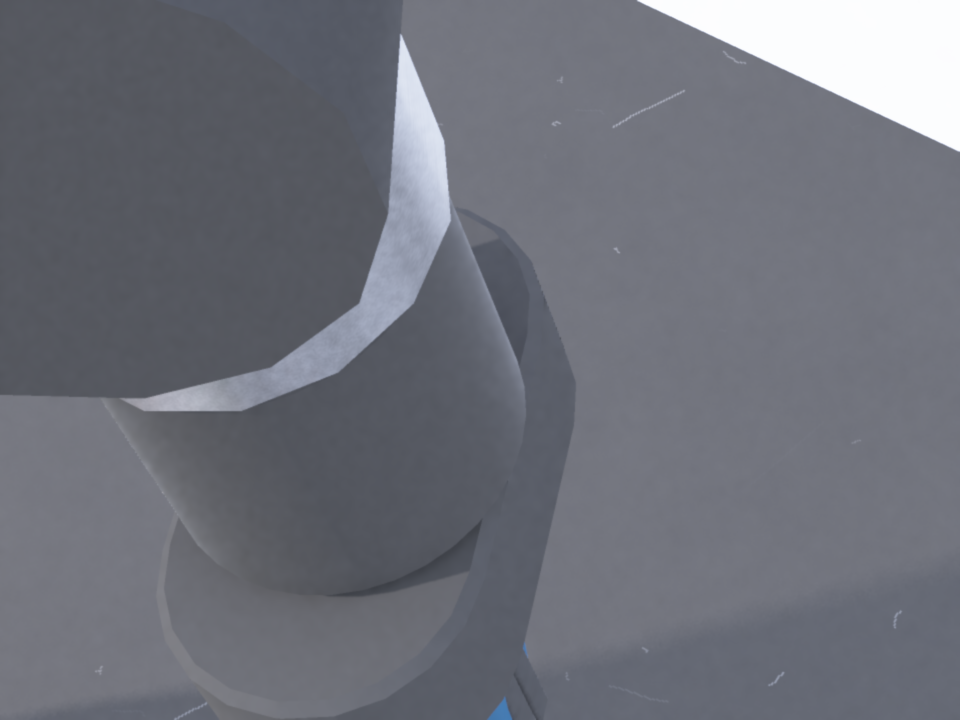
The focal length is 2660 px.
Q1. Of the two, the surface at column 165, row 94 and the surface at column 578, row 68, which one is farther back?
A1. The surface at column 578, row 68.

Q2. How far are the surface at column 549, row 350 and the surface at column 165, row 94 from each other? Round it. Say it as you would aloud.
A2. Seventeen centimetres.

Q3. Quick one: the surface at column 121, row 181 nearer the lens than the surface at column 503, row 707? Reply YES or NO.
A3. YES.

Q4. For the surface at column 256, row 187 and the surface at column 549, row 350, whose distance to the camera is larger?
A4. The surface at column 549, row 350.

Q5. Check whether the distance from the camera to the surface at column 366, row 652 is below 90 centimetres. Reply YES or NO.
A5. YES.

